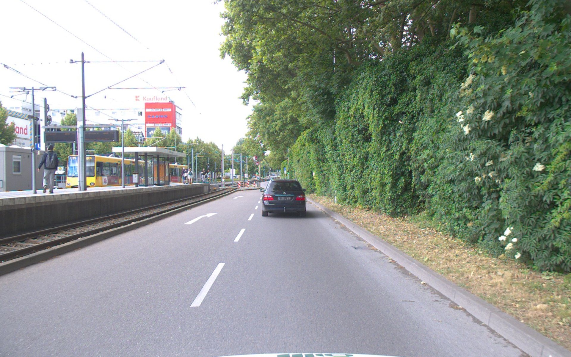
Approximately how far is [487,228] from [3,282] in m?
7.71

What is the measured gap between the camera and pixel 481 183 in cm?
798

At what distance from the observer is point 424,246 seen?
9534 millimetres

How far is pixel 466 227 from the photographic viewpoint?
9.12 metres

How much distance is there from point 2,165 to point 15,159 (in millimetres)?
1128

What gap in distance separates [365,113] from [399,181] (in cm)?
237

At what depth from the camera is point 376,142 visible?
15.4m

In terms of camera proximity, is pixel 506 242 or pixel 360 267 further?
pixel 360 267

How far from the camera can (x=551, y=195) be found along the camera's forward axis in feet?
21.3

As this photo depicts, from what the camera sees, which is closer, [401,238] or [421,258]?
[421,258]

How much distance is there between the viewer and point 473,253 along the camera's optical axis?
28.2ft

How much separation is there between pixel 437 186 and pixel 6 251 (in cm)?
1031

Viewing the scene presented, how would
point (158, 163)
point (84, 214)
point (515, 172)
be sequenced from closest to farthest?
point (515, 172)
point (84, 214)
point (158, 163)

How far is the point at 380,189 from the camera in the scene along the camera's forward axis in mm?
15416

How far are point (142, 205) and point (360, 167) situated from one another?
52.9ft

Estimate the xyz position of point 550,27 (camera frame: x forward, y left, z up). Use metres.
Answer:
(5.52, -2.99, 1.62)

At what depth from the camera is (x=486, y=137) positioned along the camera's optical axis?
24.4 feet

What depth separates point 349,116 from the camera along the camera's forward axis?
682 inches

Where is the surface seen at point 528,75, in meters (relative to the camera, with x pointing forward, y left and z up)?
(6.74, -3.34, 1.33)

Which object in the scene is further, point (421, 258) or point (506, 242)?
point (421, 258)

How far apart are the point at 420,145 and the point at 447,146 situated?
10.9ft

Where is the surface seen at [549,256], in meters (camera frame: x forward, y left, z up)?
(6.65, -3.59, -1.06)

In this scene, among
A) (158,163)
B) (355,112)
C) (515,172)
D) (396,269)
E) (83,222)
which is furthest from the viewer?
(158,163)
